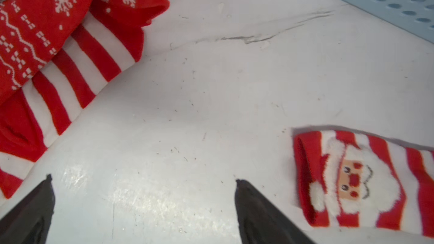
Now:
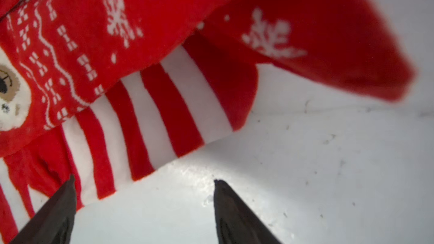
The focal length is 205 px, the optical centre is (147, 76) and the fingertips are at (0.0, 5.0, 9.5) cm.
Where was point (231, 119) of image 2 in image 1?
[133, 54]
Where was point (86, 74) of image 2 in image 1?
[42, 42]
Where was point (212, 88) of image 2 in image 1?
[119, 40]
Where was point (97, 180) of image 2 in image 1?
[56, 122]
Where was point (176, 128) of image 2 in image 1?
[103, 65]
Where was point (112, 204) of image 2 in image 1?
[70, 133]
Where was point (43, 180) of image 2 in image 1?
[9, 141]
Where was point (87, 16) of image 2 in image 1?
[41, 6]
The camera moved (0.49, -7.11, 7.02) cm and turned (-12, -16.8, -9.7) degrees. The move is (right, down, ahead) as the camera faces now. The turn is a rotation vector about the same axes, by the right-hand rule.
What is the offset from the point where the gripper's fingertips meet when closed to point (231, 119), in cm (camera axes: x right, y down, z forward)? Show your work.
In image 1: (133, 54)
Lens distortion: small
Corrected for the turn = (133, 54) rotated by (12, 16.8, 9.7) degrees = (203, 11)
Parallax in y = 11 - 119 = -108 px
Pixels from centre = 11 - 76 = -65 px
Depth = (focal length * move down - pixels from centre * move ahead) / parallax = (205 * (-7.11) - (-65) * 7.02) / (-108) = (-1457.55 - (-456.3)) / (-108) = -1001.25 / (-108) = 9.3 cm
Right of the camera = (x - centre x) * depth / focal length = (231 - 147) * 9.3 / 205 = 3.8 cm
Down from the camera = (y - centre y) * depth / focal length = (119 - 76) * 9.3 / 205 = 2.0 cm
Offset = (right, down, depth) - fingertips = (3.8, 2.0, 9.3) - (0.0, 5.0, 9.5) = (3.8, -3.0, -0.2) cm
If I closed now, would that point be between the fingertips? no
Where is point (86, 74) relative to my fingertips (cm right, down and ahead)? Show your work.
In image 1: (42, 42)
Lens distortion: small
Corrected for the turn = (42, 42) rotated by (12, 16.8, 9.7) degrees = (116, -11)
Parallax in y = -11 - 74 = -85 px
Pixels from centre = -11 - 76 = -87 px
Depth = (focal length * move down - pixels from centre * move ahead) / parallax = (205 * (-7.11) - (-87) * 7.02) / (-85) = (-1457.55 - (-610.74)) / (-85) = -846.81 / (-85) = 10.0 cm
Right of the camera = (x - centre x) * depth / focal length = (86 - 147) * 10.0 / 205 = -3.0 cm
Down from the camera = (y - centre y) * depth / focal length = (74 - 76) * 10.0 / 205 = -0.1 cm
Offset = (right, down, depth) - fingertips = (-3.0, -0.1, 10.0) - (0.0, 5.0, 9.5) = (-3.0, -5.1, 0.5) cm
If I closed now, would that point be between the fingertips? no
